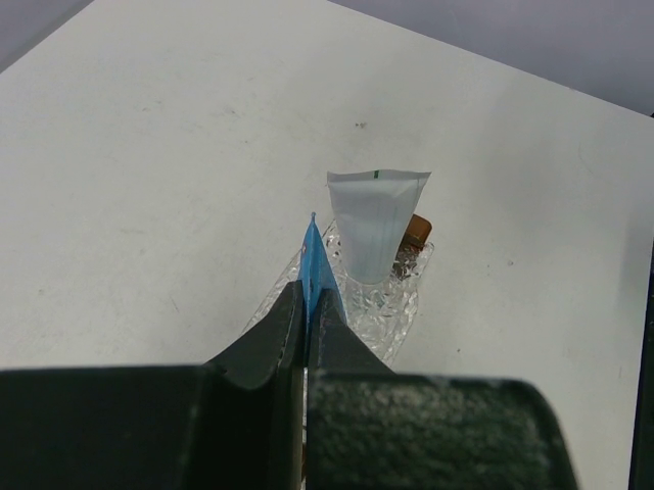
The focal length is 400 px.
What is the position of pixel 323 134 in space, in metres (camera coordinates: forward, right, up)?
(0.426, -0.002, 0.122)

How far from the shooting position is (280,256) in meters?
0.360

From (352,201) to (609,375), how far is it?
0.289 metres

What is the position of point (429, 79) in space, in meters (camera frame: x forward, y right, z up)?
(0.474, 0.124, 0.202)

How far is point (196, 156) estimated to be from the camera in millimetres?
403

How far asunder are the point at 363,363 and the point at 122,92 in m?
0.464

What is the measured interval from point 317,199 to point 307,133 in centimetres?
8.4

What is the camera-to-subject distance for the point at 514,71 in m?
0.490

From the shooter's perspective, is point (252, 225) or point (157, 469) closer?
point (157, 469)

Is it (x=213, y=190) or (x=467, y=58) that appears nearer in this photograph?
(x=213, y=190)

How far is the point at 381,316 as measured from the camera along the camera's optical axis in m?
0.338

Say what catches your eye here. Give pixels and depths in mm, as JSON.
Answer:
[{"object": "whitish toothpaste", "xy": [376, 225], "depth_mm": 219}, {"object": "blue toothpaste", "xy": [315, 267], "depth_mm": 126}]

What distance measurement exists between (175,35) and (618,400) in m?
0.589

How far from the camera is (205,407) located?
35 mm

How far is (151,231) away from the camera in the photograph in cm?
36.3

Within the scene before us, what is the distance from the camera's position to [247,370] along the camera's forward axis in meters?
0.074

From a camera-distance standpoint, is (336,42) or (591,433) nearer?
(591,433)

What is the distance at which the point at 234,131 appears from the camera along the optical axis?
420 mm
